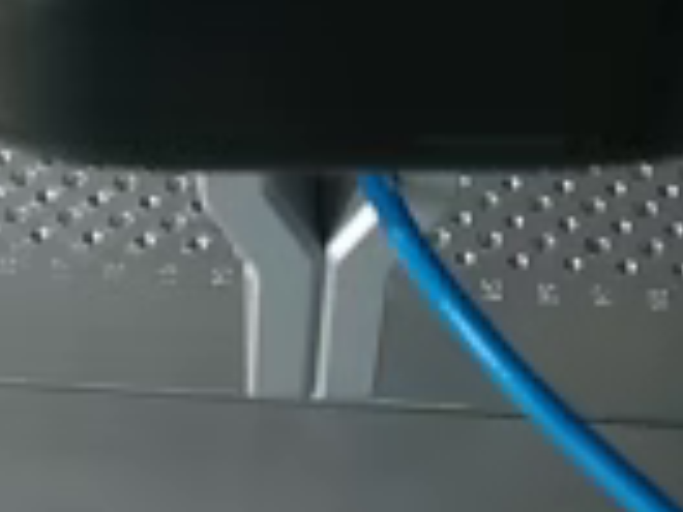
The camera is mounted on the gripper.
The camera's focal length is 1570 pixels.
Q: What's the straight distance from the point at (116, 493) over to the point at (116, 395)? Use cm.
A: Best guess: 4.1 cm.
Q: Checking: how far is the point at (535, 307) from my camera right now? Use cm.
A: 58.3 cm or so.
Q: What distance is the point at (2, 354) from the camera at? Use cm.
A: The camera is 54.8 cm from the point at (2, 354).
